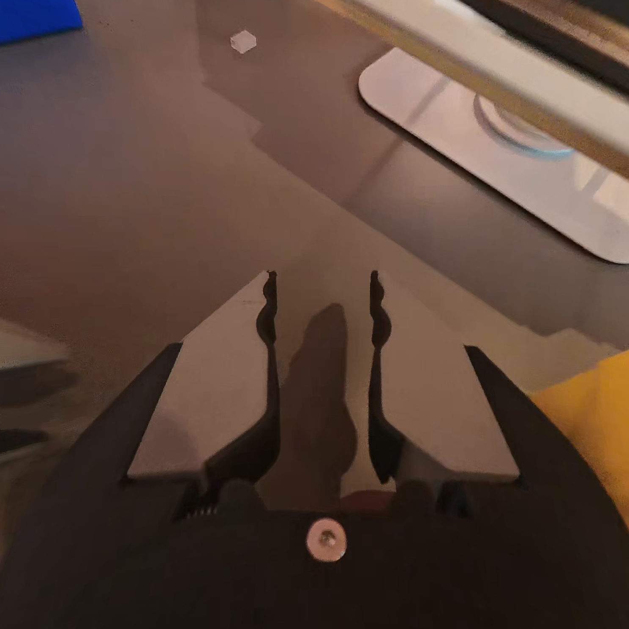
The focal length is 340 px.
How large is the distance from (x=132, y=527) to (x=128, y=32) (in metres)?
0.323

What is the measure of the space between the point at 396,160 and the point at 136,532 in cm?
23.1

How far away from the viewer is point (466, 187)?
217mm

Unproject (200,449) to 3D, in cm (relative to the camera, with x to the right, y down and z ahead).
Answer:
(-2.2, 2.6, 6.8)

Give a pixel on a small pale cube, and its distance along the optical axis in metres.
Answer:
(243,42), 0.246 metres

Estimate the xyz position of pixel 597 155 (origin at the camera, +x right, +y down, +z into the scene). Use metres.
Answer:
(0.113, -0.063, 0.129)

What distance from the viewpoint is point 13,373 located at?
6.24 inches

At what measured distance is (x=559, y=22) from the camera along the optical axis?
11.9 centimetres

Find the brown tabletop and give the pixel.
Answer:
[117, 186]

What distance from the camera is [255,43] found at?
0.826ft

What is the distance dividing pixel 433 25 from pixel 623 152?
84 millimetres

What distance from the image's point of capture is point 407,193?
213mm

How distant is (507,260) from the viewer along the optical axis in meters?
0.199

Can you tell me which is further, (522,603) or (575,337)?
(575,337)

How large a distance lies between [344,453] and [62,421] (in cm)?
12.4

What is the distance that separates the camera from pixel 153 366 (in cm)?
8.7

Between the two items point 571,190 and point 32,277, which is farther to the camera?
point 571,190

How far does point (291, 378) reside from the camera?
6.52 inches
